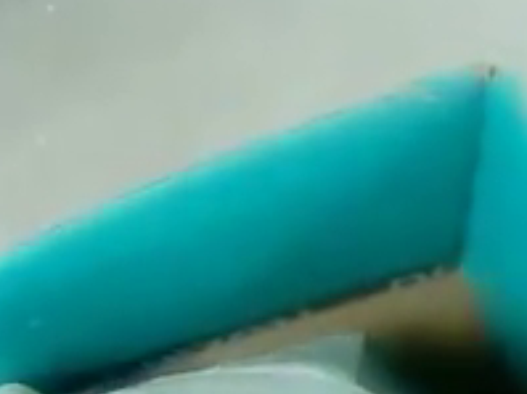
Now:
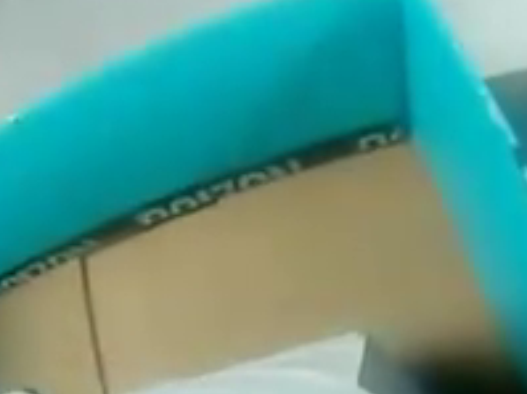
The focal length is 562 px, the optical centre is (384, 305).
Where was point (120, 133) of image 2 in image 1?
[61, 316]
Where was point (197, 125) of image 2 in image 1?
[169, 295]
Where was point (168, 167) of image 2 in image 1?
[134, 333]
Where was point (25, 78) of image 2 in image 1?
out of view
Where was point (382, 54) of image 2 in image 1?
[440, 195]
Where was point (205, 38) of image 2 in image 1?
[168, 207]
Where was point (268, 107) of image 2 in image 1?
[271, 266]
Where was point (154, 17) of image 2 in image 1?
[130, 14]
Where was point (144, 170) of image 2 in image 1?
[103, 338]
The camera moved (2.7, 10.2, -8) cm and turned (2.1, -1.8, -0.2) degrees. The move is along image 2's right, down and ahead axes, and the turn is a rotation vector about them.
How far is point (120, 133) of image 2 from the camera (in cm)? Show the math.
Same point in image 1: (61, 316)
Lens distortion: too large to triangulate
Depth ≈ 26.5 cm
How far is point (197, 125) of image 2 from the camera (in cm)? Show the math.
Same point in image 1: (169, 295)
Lens distortion: too large to triangulate
Depth ≈ 28.4 cm
